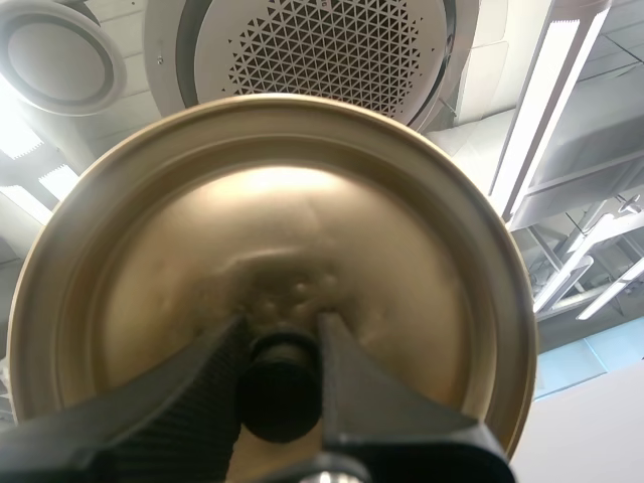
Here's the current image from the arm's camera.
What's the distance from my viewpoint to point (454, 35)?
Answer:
About 1.117 meters from the camera.
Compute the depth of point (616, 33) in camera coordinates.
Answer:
2.507 meters from the camera.
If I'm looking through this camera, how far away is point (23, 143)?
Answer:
Looks like 1.017 meters.
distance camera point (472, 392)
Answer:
Roughly 0.145 meters from the viewpoint.
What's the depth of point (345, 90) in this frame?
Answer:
It's about 1.112 meters away.
